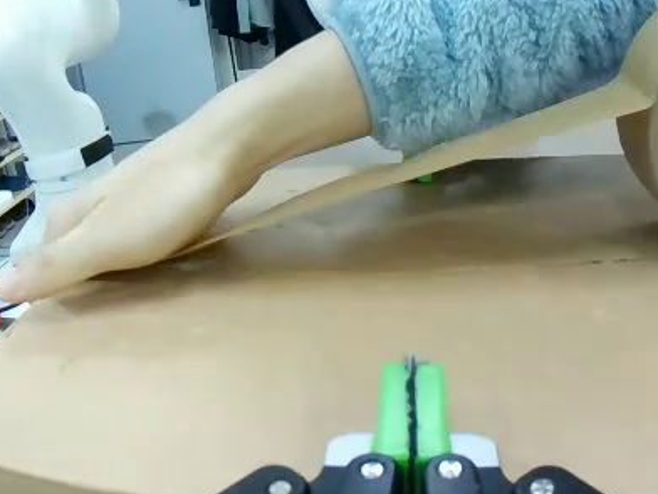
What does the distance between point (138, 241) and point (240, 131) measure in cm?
6.3

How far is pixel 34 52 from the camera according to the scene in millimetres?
571

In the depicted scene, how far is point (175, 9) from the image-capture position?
306.2 cm

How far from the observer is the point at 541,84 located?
23.8 cm

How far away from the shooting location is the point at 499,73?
235 mm

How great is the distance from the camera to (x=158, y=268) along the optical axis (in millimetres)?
281

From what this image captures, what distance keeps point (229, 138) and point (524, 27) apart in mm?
130

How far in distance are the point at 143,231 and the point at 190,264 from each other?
0.037 meters

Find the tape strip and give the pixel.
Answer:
[395, 173]

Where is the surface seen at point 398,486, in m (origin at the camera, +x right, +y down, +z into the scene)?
(0.012, 0.043, 0.104)

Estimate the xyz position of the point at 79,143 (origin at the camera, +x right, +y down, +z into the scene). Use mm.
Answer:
(-291, -118, 666)

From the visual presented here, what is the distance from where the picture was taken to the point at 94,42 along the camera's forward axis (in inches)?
26.00

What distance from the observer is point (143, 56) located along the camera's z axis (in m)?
3.204

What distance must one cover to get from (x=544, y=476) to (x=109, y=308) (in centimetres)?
20.2

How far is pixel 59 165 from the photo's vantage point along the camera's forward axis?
659mm
